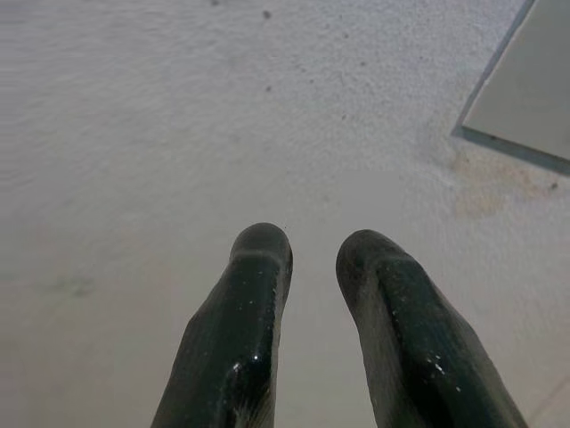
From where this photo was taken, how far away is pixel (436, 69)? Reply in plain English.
Around 190 millimetres.

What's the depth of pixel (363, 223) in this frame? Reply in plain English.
I'd estimate 234 millimetres.

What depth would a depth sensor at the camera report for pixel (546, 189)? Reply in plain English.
The camera is 241 millimetres from pixel (546, 189).

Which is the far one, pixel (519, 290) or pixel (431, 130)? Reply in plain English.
My answer is pixel (519, 290).

